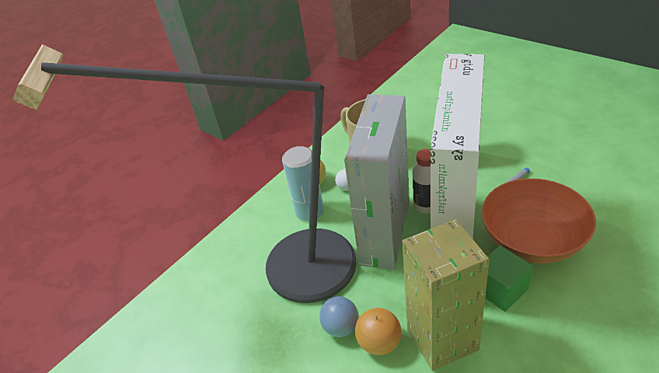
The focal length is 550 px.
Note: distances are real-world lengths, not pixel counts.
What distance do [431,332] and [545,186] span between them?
363mm

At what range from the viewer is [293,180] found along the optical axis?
2.988 feet

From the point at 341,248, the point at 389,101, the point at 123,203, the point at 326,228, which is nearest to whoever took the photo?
the point at 389,101

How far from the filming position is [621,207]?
91.0cm

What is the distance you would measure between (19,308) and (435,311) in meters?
1.539

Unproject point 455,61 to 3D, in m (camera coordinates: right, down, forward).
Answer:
(0.173, -0.173, 0.761)

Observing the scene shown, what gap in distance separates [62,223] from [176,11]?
2.807ft

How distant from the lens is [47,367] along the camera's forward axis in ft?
5.075

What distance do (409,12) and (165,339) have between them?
2.283 meters

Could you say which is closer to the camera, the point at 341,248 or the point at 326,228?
the point at 341,248

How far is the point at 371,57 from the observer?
8.370 ft

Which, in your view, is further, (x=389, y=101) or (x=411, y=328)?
(x=389, y=101)

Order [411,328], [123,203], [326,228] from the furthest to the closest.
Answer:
[123,203] > [326,228] > [411,328]

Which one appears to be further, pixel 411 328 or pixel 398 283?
pixel 398 283

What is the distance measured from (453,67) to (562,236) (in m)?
0.337

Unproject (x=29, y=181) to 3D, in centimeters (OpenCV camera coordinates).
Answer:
(-118.6, -2.0, 218.7)

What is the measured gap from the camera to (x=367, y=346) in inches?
29.21

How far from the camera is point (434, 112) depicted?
3.823 ft

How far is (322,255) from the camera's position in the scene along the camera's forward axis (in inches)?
35.18

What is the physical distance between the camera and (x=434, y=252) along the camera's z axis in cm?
64.2

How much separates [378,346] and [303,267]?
0.197 meters

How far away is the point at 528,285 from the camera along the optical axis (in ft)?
2.661

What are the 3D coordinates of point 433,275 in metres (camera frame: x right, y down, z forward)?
(0.116, 0.100, 0.618)
